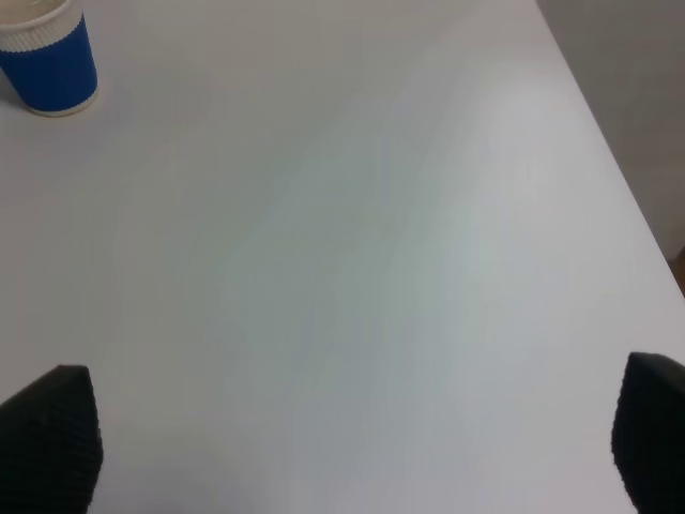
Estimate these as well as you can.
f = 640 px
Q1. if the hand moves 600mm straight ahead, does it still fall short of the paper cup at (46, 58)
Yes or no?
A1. No

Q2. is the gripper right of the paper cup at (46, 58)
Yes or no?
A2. Yes

